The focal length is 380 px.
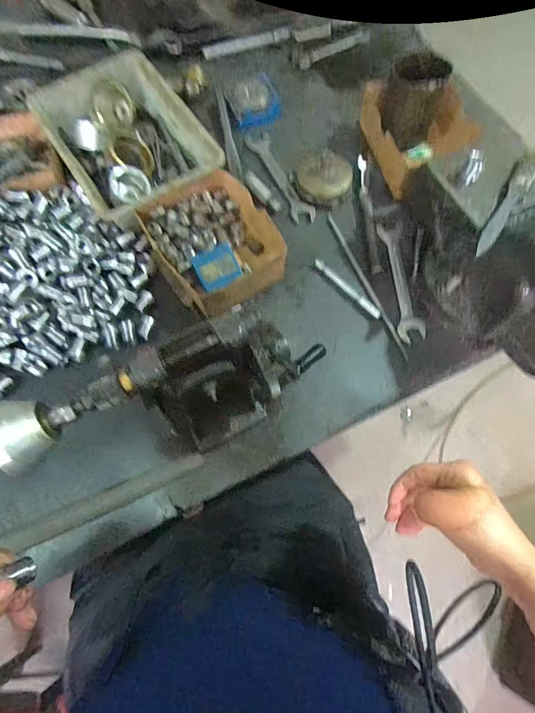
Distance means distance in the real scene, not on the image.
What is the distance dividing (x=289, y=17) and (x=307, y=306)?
0.578m

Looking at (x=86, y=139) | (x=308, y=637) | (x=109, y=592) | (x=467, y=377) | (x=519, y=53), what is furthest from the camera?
(x=519, y=53)

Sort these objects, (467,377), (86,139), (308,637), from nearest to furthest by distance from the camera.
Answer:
(308,637), (86,139), (467,377)

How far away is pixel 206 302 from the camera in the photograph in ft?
1.441

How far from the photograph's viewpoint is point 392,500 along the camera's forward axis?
1.206 ft

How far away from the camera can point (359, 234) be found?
523 mm

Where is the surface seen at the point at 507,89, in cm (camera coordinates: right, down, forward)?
(95.7, -106.7, 153.7)

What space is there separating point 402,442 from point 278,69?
0.865m

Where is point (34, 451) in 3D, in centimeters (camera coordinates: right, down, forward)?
(-15.8, 6.5, 26.1)

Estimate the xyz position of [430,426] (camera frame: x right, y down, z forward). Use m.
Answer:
(0.437, 0.188, 1.034)

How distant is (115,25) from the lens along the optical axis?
66.6 centimetres

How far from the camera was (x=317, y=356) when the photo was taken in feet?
1.435

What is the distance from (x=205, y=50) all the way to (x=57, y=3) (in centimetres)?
29.9

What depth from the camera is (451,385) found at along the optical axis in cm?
104.9

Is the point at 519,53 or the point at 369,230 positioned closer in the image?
the point at 369,230

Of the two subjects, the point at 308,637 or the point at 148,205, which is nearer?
the point at 308,637

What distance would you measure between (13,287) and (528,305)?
559mm

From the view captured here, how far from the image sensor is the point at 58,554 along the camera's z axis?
385 millimetres

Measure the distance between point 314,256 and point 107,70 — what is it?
0.400 metres

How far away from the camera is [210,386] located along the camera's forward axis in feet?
1.012

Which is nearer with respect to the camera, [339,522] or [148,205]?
[148,205]

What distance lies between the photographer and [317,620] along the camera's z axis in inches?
15.14

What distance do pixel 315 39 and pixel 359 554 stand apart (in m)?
0.824
